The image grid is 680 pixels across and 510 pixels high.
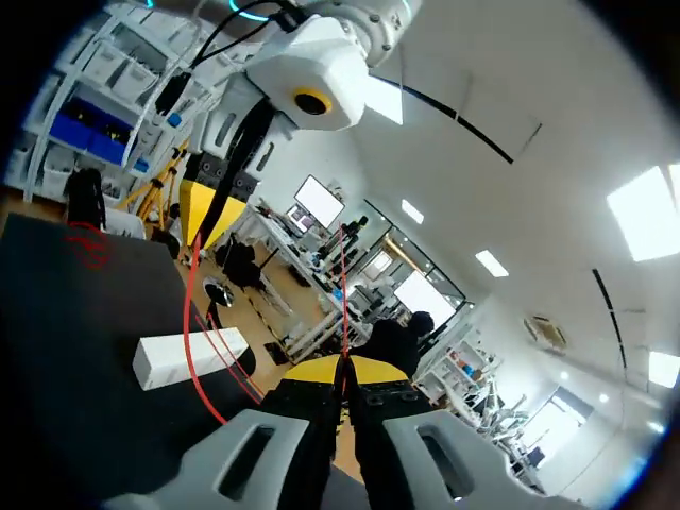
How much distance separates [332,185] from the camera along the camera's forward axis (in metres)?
4.60

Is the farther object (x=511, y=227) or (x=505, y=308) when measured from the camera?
(x=505, y=308)

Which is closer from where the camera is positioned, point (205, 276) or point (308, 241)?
point (205, 276)

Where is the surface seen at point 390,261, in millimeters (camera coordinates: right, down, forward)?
(1194, 47, 5895)

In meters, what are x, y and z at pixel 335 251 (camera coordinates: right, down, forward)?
(-0.209, -0.178, 4.514)

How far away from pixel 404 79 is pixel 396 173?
2.30m

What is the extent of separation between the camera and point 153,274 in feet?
1.59

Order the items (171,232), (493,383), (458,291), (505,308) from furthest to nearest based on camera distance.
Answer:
(458,291) > (505,308) > (493,383) > (171,232)

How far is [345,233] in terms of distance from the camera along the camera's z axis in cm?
424.3

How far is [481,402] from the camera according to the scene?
3.73 metres

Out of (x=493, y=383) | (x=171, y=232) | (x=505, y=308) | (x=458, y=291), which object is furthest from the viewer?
(x=458, y=291)

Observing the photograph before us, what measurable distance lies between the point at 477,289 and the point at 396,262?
7.434 ft

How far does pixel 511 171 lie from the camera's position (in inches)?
56.86

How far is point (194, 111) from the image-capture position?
1.18 metres

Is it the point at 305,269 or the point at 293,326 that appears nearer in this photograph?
the point at 305,269

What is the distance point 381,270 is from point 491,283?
288.6 centimetres

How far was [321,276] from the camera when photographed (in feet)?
6.88

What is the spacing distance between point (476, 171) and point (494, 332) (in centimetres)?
366.6

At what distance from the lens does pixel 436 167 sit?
2.53m

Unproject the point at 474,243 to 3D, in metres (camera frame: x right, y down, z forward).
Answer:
(2.149, -0.272, 3.297)

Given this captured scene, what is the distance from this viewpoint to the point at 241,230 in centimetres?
257.4

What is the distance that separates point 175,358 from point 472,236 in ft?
12.31

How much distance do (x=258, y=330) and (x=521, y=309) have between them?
434.8cm
